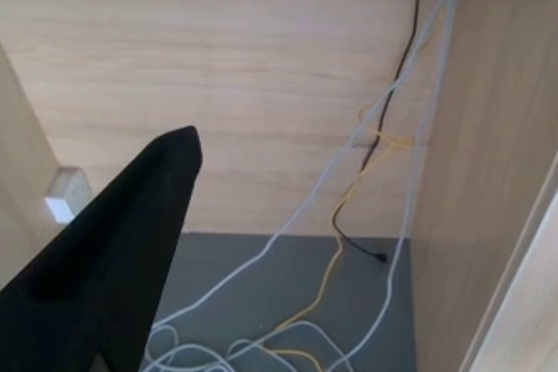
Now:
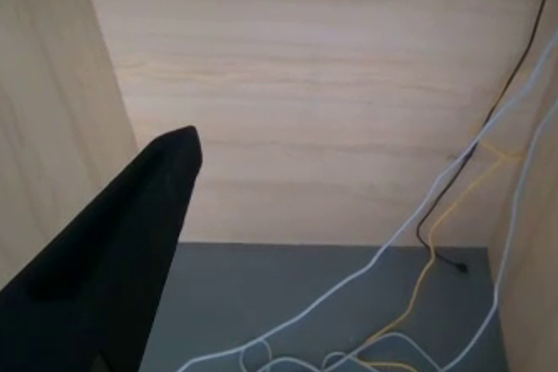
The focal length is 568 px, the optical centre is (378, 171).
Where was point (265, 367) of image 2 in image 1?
[169, 353]
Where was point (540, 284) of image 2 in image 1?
[433, 272]
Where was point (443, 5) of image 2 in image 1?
out of view
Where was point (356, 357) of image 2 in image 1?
[261, 345]
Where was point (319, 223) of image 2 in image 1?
[236, 211]
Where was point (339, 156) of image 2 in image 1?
[244, 143]
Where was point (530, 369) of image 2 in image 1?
[426, 359]
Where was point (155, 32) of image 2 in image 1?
[39, 15]
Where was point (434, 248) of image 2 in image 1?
[355, 238]
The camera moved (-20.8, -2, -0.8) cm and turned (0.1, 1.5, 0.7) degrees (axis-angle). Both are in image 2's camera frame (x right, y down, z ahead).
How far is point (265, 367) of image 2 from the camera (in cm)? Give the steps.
Same point in image 1: (169, 353)
Lens distortion: small
Corrected for the turn = (169, 353) rotated by (-0.1, -1.5, -0.7) degrees = (154, 359)
Parallax in x = 154 - 265 = -111 px
Pixels from centre = 154 - 378 = -224 px
Depth = (focal length · move right - pixels from centre · move ahead) / parallax = (568 · (-20.8) - (-224) · (-0.8)) / (-111) = (-11814.4 - 179.2) / (-111) = -11993.6 / (-111) = 108.1 cm
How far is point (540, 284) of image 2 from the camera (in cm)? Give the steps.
Same point in image 1: (433, 272)
Lens distortion: small
Corrected for the turn = (433, 272) rotated by (-0.1, -1.5, -0.7) degrees = (419, 272)
Parallax in x = 419 - 540 = -121 px
Pixels from centre = 419 - 378 = 41 px
Depth = (focal length · move right - pixels from centre · move ahead) / parallax = (568 · (-20.8) - 41 · (-0.8)) / (-121) = (-11814.4 - (-32.8)) / (-121) = -11781.6 / (-121) = 97.4 cm
